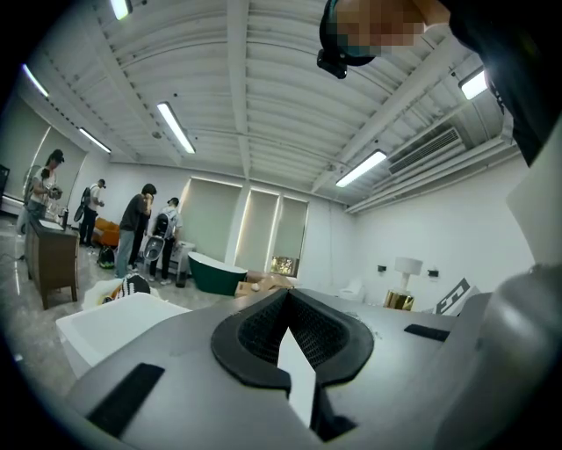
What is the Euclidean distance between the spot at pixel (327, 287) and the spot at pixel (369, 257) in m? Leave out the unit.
1.33
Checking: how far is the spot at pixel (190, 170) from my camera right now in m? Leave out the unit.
3.15
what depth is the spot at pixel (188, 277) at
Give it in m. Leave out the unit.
2.58
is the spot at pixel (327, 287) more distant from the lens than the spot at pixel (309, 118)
Yep
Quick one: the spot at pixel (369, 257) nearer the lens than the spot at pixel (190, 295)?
Nope
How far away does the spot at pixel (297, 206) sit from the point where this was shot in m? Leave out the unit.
3.57
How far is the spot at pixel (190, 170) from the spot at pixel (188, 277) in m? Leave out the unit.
2.86
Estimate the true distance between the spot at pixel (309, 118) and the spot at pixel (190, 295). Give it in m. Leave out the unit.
3.36
